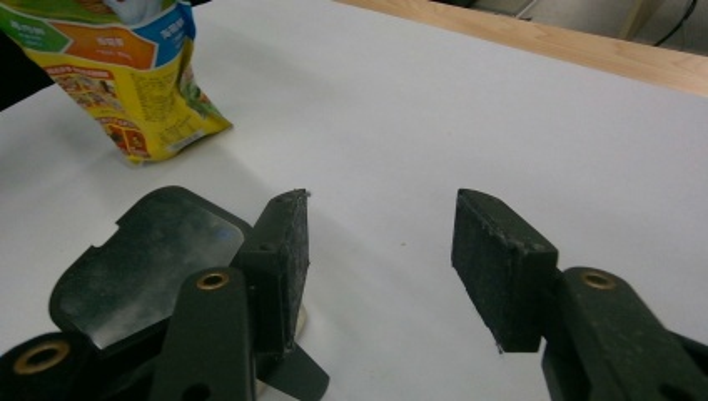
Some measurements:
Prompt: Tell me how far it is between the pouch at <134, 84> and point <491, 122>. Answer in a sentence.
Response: The distance is about 0.268 meters.

